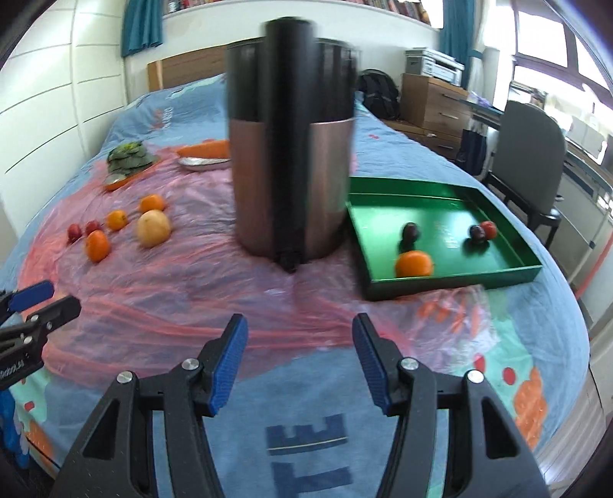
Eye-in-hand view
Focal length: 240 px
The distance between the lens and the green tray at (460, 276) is 20 cm.
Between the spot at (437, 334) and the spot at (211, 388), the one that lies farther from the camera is the spot at (437, 334).
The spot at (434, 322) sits 19 cm from the camera.
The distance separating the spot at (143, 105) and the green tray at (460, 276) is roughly 156 cm.
